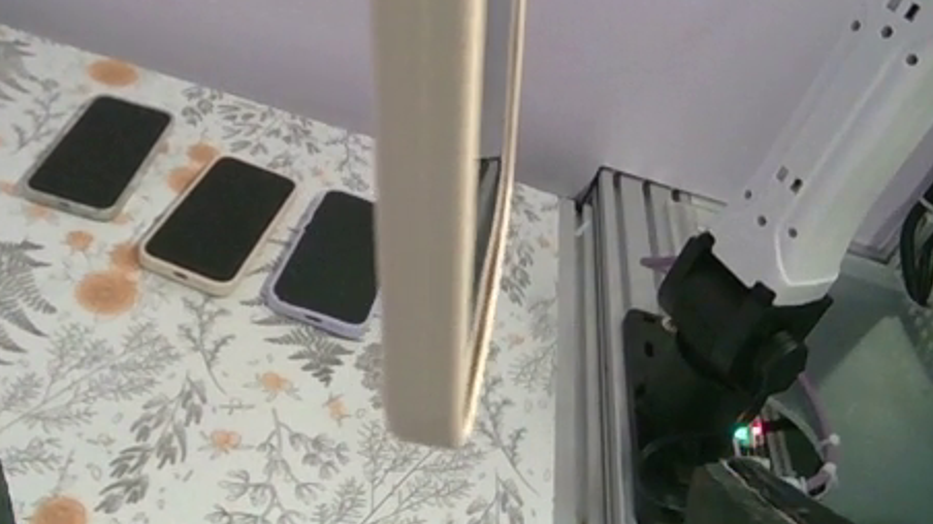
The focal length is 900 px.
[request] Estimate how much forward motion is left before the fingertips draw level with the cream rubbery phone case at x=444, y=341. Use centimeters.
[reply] ~2.8 centimetres.
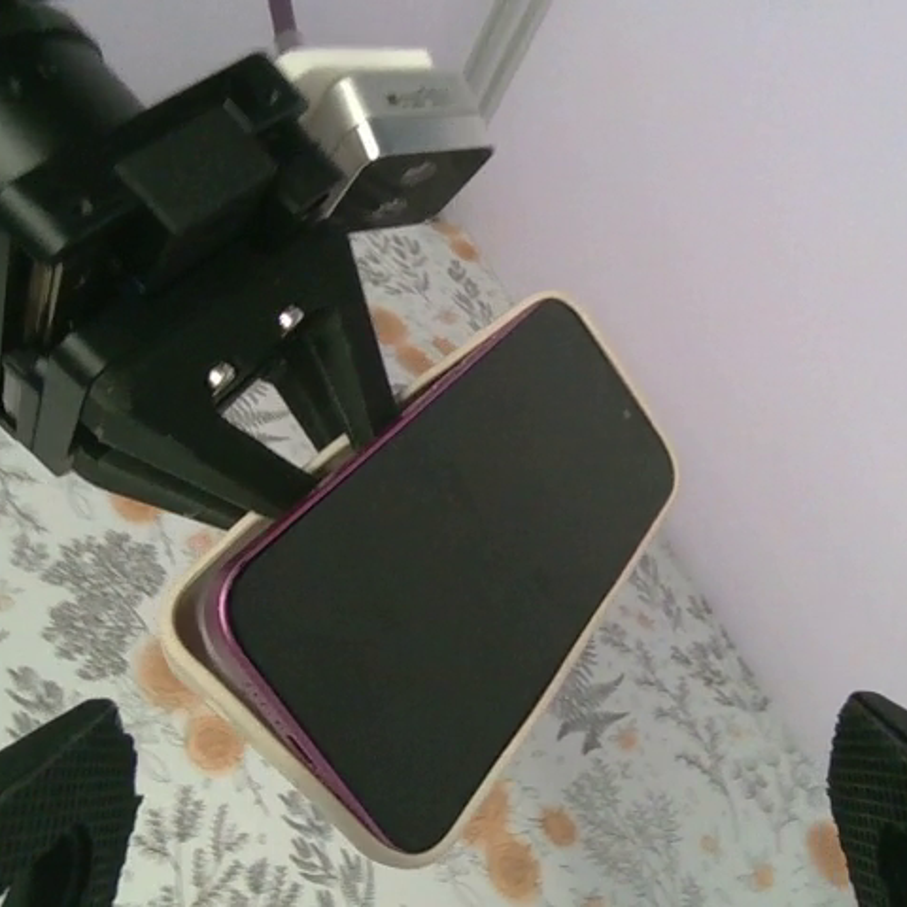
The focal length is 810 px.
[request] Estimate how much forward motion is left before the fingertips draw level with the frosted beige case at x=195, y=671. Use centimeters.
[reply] ~5.2 centimetres.
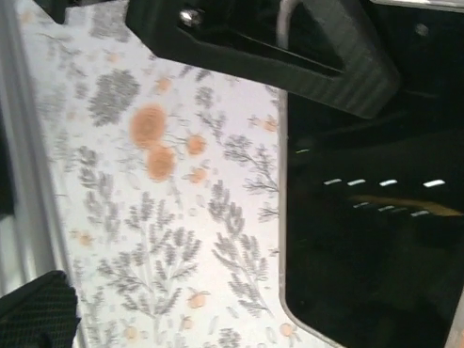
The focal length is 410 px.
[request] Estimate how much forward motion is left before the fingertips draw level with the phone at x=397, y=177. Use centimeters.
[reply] ~4.1 centimetres.
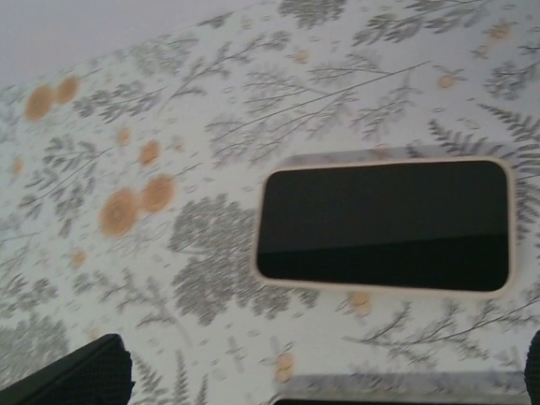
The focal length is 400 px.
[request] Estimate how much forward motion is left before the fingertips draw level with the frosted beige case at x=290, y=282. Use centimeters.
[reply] ~12.8 centimetres.
